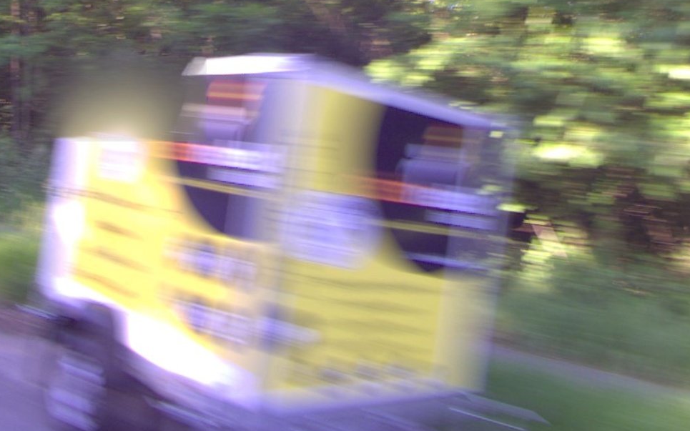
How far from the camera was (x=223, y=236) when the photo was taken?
309cm

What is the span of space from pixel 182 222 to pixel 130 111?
0.90 m

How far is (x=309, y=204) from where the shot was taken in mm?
3059

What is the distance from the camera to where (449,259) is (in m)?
3.70

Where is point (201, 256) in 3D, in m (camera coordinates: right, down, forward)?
(-0.66, 0.18, 3.22)

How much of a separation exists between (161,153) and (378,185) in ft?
3.92

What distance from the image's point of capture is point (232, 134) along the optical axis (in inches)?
122

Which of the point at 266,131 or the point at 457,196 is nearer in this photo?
the point at 266,131

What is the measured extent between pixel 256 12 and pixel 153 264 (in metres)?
7.71

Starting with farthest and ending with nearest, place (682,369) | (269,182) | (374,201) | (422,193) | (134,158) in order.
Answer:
(682,369), (134,158), (422,193), (374,201), (269,182)

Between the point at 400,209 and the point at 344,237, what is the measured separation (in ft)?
1.12

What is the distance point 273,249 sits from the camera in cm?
292

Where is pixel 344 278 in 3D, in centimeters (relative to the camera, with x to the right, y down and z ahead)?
(-1, 27, 318)

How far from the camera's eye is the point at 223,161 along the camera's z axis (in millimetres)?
3151

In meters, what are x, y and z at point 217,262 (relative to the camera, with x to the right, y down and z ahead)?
(-0.56, 0.20, 3.07)

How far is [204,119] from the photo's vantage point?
10.8ft

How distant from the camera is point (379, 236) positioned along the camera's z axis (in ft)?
10.9

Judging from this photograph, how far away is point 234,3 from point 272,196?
30.0 ft

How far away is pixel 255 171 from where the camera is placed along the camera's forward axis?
298 cm

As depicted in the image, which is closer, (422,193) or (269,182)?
(269,182)

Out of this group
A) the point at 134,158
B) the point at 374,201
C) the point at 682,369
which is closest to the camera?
the point at 374,201

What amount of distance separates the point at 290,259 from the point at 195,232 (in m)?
0.57

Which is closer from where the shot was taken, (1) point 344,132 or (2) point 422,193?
(1) point 344,132
